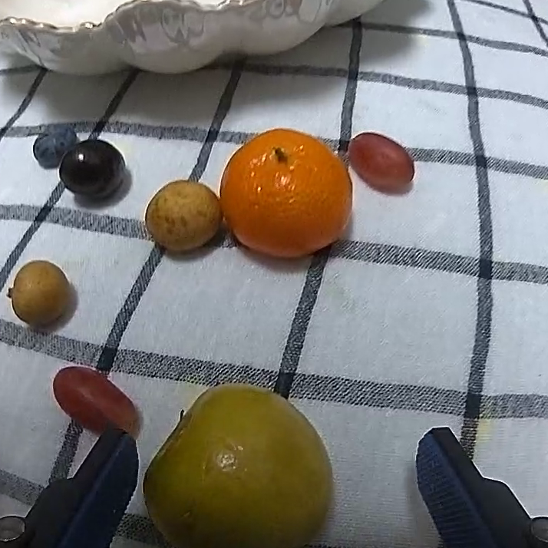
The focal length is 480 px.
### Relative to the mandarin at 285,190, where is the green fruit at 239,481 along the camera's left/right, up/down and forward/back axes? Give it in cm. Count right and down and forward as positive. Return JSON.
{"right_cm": -1.1, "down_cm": 7.5, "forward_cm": -5.0}

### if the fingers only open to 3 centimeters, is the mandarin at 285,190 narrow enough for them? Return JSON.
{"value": false}

